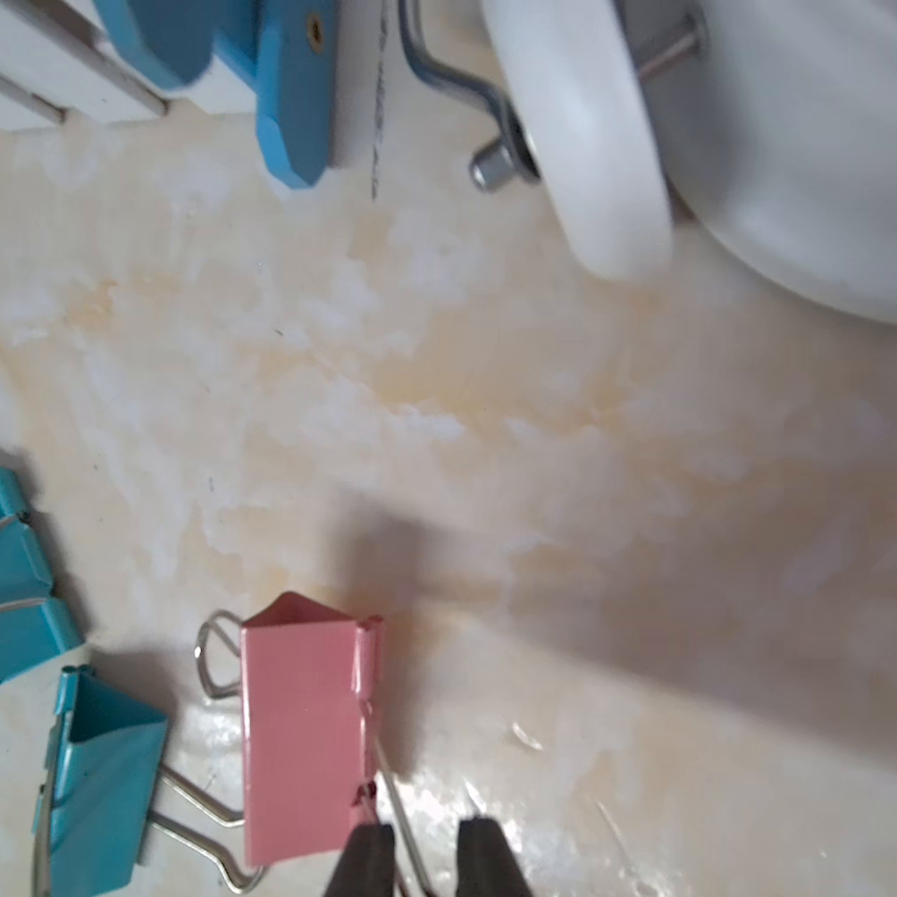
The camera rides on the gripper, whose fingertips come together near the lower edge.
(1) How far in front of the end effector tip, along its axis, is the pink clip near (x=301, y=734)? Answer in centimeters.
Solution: 2.9
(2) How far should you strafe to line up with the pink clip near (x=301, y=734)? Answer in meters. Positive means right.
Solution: -0.024
